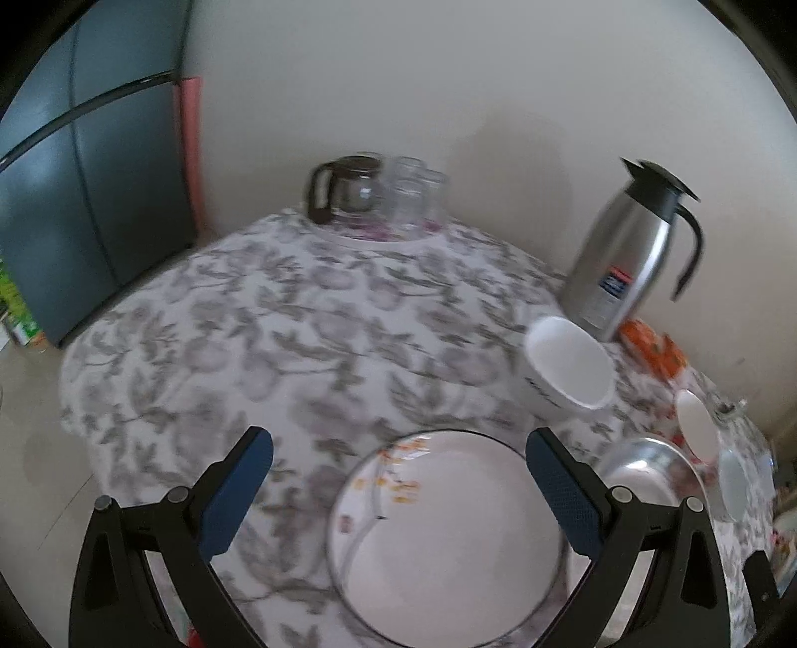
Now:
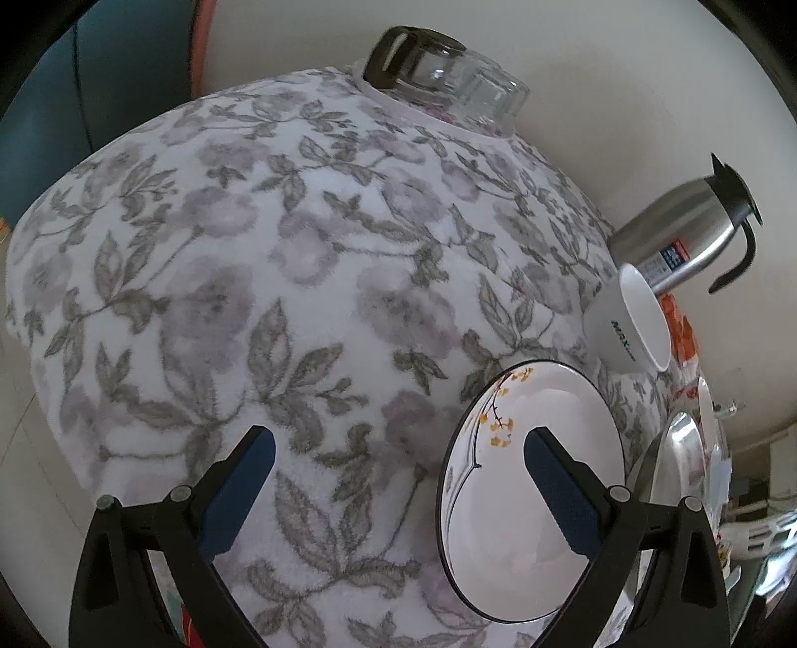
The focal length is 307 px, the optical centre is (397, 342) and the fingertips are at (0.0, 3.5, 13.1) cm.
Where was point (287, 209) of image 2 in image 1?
[247, 349]
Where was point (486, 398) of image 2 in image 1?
[375, 466]
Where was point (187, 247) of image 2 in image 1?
[187, 381]
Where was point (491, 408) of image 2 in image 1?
[388, 473]
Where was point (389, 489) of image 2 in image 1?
[311, 531]
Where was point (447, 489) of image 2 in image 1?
[345, 535]
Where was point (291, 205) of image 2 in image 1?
[250, 345]
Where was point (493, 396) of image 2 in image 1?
[385, 464]
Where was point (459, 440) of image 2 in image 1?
[350, 499]
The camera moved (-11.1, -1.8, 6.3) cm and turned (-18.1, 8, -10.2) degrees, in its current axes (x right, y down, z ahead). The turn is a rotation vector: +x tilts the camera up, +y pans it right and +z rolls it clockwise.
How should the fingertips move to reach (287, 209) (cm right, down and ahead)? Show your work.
Same point in image 1: (247, 349)
Lens distortion: too large to triangulate
Depth by eye ≈ 19.7 cm
Right of the camera ≈ -8.0 cm
Down from the camera ≈ -9.7 cm
Offset = (right, down, depth) − fingertips = (-8.0, -9.7, 19.7) − (0.0, 3.5, 13.1) = (-8.0, -13.2, 6.6) cm
Between the fingers? no
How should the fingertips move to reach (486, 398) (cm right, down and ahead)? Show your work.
Same point in image 1: (375, 466)
Lens distortion: small
Corrected for the turn = (375, 466) rotated by (18.1, -8, 10.2) degrees = (322, 356)
Parallax in x = 322 − 486 = -164 px
Pixels from centre = 322 − 397 = -75 px
Depth = (focal length × move right − pixels from centre × move ahead) / parallax = (307 × (-11.1) − (-75) × 6.3) / (-164) = (-3407.7 − (-472.5)) / (-164) = -2935.2 / (-164) = 17.9 cm
Right of the camera ≈ 5.4 cm
Down from the camera ≈ 3.4 cm
Offset = (right, down, depth) − fingertips = (5.4, 3.4, 17.9) − (0.0, 3.5, 13.1) = (5.4, -0.1, 4.8) cm
Between the fingers? no
